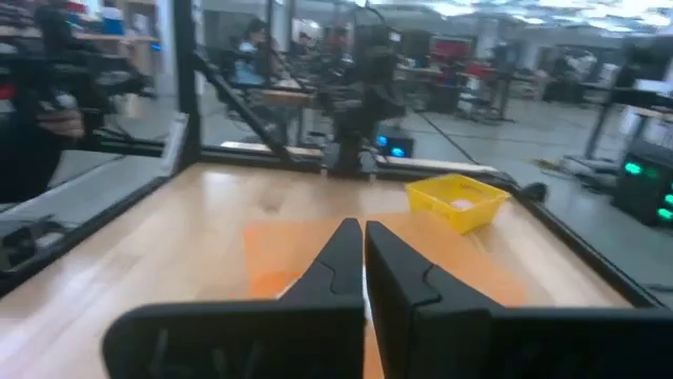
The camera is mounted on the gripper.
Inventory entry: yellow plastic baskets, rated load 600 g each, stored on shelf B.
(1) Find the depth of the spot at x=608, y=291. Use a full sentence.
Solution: From the lens, the spot at x=608, y=291 is about 44.6 centimeters away.
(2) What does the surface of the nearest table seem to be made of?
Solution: Light-coloured wood
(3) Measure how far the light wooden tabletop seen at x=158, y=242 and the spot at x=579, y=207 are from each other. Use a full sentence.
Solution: The spot at x=579, y=207 lies at a distance from the light wooden tabletop seen at x=158, y=242 of about 349.0 centimeters.
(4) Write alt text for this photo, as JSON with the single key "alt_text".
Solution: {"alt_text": "View past a black gripper over a table in a large, busy workshop."}
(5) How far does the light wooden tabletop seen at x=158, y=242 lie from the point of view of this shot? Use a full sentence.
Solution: The depth at the light wooden tabletop seen at x=158, y=242 is 46.0 centimeters.
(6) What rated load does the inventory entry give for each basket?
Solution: The entry gives a rated load of 600 g for each basket.
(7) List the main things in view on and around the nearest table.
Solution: Black gripper, yellow basket, orange sheet, black frame
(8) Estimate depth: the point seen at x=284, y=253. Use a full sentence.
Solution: The depth of the point seen at x=284, y=253 is 40.5 centimeters.
